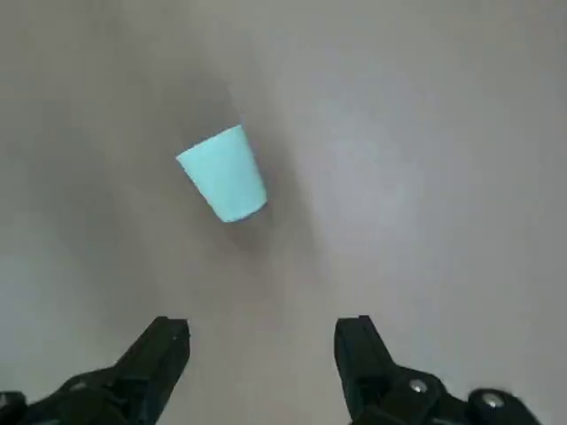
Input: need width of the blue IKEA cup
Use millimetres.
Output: 63 mm.
